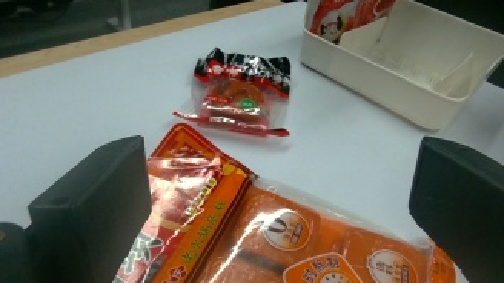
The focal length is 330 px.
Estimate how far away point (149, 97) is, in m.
0.368
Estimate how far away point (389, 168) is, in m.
0.344
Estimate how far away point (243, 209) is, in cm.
25.7
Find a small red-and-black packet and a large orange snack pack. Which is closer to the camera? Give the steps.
Small red-and-black packet: pixel (242, 91), depth: about 36.4 cm
Large orange snack pack: pixel (265, 277), depth: about 21.7 cm
Depths: 21.7 < 36.4
Answer: large orange snack pack
